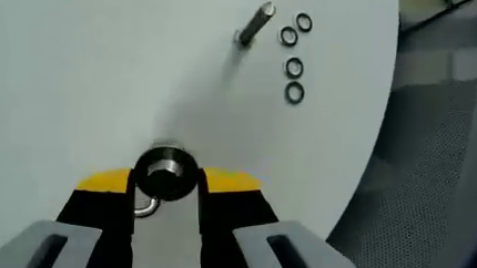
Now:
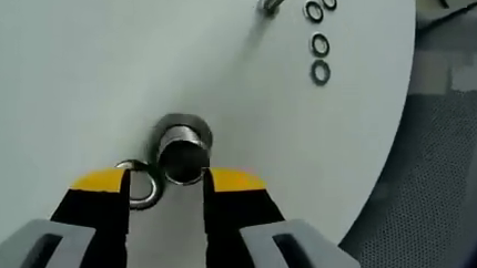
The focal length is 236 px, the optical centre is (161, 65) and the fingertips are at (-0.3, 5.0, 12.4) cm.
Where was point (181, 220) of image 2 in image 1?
[178, 225]
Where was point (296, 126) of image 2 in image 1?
[273, 143]
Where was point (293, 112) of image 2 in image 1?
[269, 131]
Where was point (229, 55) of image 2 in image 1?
[208, 86]
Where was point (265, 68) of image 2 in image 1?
[242, 94]
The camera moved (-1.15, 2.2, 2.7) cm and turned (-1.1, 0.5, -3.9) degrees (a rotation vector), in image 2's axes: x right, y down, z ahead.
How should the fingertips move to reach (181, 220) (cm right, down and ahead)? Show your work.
Match in image 1: (178, 225)
Lens distortion: too large to triangulate
Estimated depth ≈ 13.3 cm
Right of the camera ≈ 1.3 cm
Down from the camera ≈ 10.5 cm
From the fingertips = (right, down, depth) - fingertips = (1.3, 10.5, 13.3) - (-0.3, 5.0, 12.4) = (1.6, 5.5, 0.9) cm
Between the fingers? no
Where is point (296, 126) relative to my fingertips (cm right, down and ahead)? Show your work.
Match in image 1: (273, 143)
Lens distortion: too large to triangulate
Estimated depth ≈ 14.1 cm
Right of the camera ≈ 9.4 cm
Down from the camera ≈ 4.3 cm
From the fingertips = (right, down, depth) - fingertips = (9.4, 4.3, 14.1) - (-0.3, 5.0, 12.4) = (9.7, -0.7, 1.7) cm
Between the fingers? no
